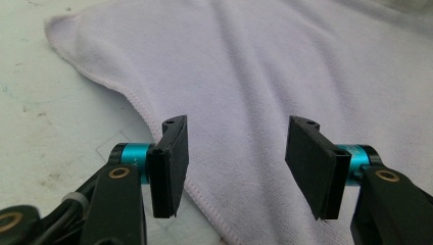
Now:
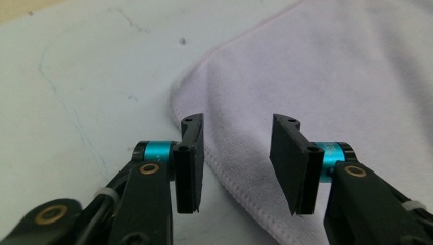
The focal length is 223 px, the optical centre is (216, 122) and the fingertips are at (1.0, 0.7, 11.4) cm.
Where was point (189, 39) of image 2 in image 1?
[74, 8]
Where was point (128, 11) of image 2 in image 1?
out of view
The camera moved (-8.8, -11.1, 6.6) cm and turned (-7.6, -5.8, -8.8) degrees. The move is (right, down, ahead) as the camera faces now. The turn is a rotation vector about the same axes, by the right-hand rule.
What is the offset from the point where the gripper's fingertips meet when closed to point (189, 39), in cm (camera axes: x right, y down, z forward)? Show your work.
Same point in image 1: (74, 8)
Lens distortion: small
With the camera's turn undone = (74, 8) rotated by (7.6, 5.8, 8.8) degrees = (115, -44)
Parallax in y = -44 - 39 = -83 px
Pixels from centre = -44 - 122 = -166 px
Depth = (focal length * move down - pixels from centre * move ahead) / parallax = (223 * (-11.1) - (-166) * 6.6) / (-83) = (-2475.3 - (-1095.6)) / (-83) = -1379.7 / (-83) = 16.6 cm
Right of the camera = (x - centre x) * depth / focal length = (189 - 216) * 16.6 / 223 = -2.0 cm
Down from the camera = (y - centre y) * depth / focal length = (39 - 122) * 16.6 / 223 = -6.2 cm
From the fingertips = (right, down, depth) - fingertips = (-2.0, -6.2, 16.6) - (1.0, 0.7, 11.4) = (-3.0, -6.9, 5.2) cm
Between the fingers? no
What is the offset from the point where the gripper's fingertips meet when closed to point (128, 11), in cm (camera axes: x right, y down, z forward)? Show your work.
Same point in image 1: out of view, so can't triangulate
Estimated depth: about 17.9 cm
Right of the camera: about -7.2 cm
Down from the camera: about -9.0 cm
From the fingertips = (right, down, depth) - fingertips = (-7.2, -9.0, 17.9) - (1.0, 0.7, 11.4) = (-8.2, -9.7, 6.5) cm
Between the fingers? no
